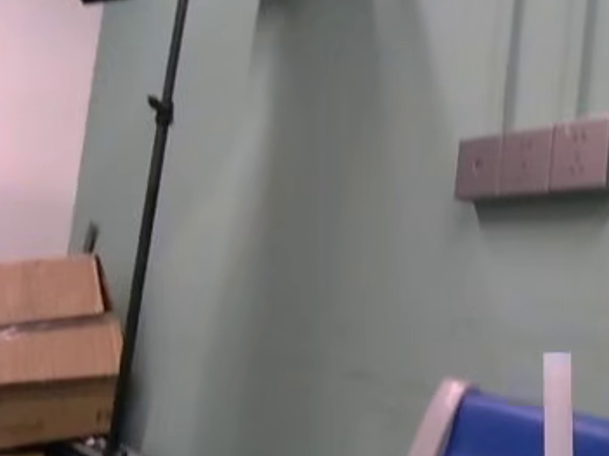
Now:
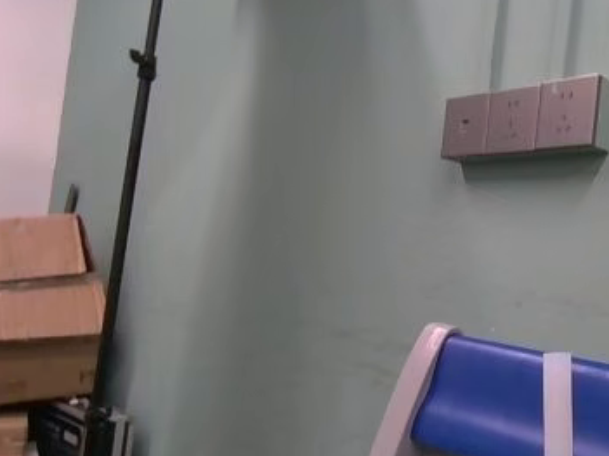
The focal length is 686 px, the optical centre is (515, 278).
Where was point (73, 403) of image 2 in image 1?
[90, 443]
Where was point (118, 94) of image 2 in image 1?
[136, 137]
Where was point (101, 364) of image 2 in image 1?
[118, 404]
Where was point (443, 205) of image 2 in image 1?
[457, 246]
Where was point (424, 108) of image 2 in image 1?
[437, 149]
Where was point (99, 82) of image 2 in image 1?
[118, 124]
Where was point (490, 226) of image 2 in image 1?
[504, 267]
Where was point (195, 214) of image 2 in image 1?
[210, 254]
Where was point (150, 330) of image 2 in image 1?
[165, 370]
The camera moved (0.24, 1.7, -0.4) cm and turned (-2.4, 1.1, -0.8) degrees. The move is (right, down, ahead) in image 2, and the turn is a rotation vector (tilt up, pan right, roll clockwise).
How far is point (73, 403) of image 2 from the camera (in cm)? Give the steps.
Match in image 1: (90, 443)
Lens distortion: small
Without the rotation = (90, 443) rotated by (2.4, -1.1, 0.8) degrees = (73, 409)
Disparity in y = 409 - 403 = 6 px, too small to triangulate
Estimated depth ≈ 168.4 cm
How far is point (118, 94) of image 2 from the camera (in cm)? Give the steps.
Match in image 1: (136, 137)
Lens distortion: small
Without the rotation = (136, 137) rotated by (2.4, -1.1, 0.8) degrees = (117, 100)
Disparity in y = 100 - 94 = 6 px, too small to triangulate
Estimated depth ≈ 202.9 cm
